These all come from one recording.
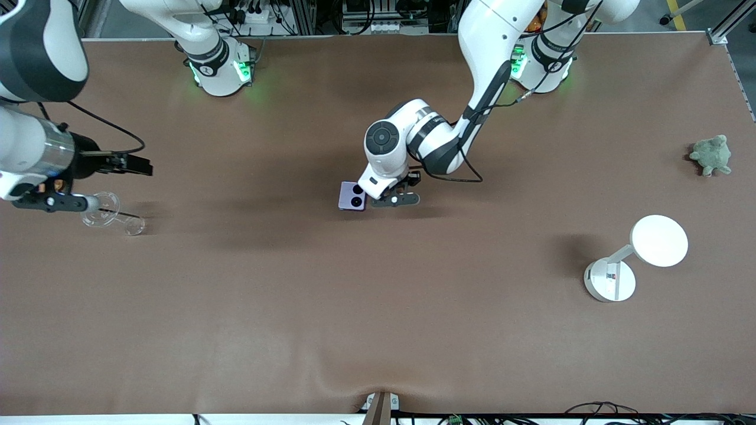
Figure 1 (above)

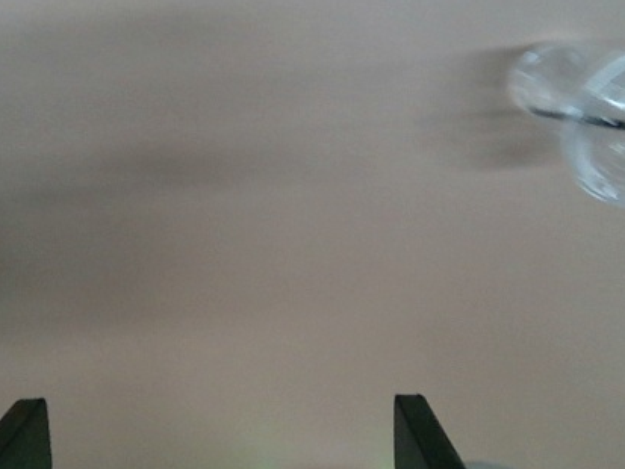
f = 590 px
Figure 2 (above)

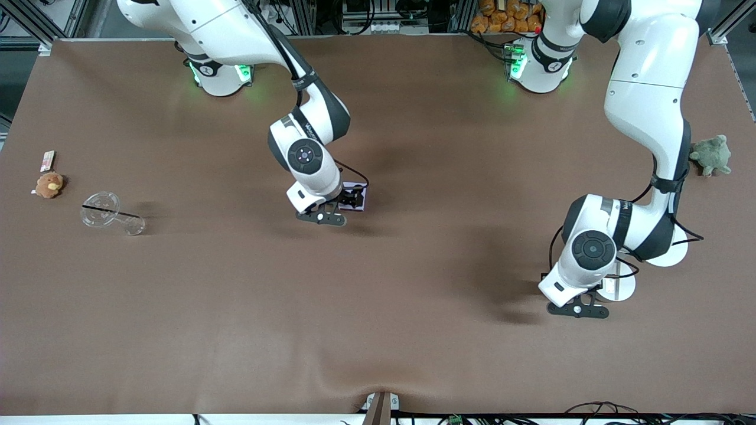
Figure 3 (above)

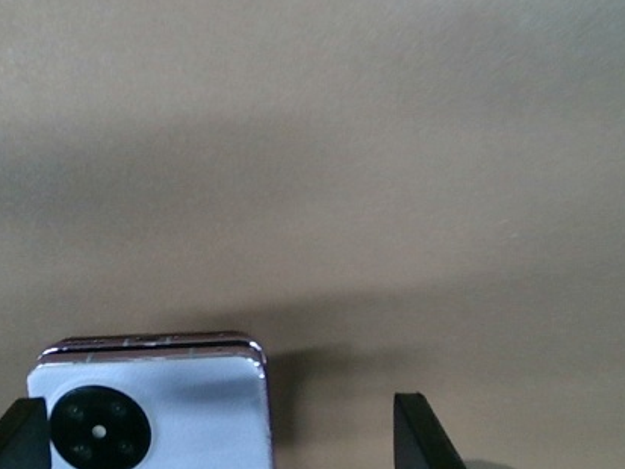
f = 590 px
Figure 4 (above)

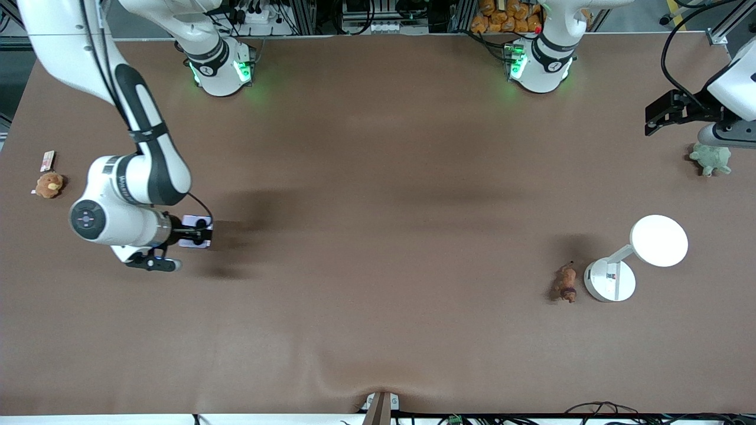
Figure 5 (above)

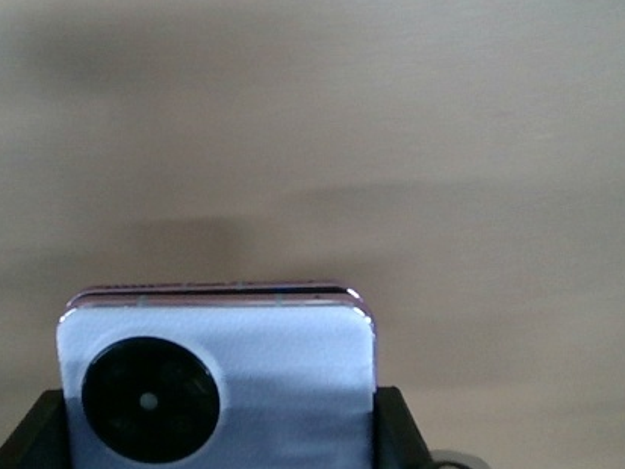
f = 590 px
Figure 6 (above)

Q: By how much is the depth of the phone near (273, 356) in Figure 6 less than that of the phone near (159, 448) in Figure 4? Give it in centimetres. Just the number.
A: 4.7
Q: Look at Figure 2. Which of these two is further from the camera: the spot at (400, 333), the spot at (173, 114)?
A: spot at (400, 333)
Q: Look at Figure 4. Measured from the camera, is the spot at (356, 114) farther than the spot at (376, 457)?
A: no
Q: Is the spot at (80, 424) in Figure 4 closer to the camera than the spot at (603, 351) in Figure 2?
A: yes
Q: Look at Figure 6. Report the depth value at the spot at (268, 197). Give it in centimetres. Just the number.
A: 20.9
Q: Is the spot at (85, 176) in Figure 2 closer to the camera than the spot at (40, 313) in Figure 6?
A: no
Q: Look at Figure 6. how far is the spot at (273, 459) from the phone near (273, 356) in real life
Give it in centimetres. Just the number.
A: 2.5
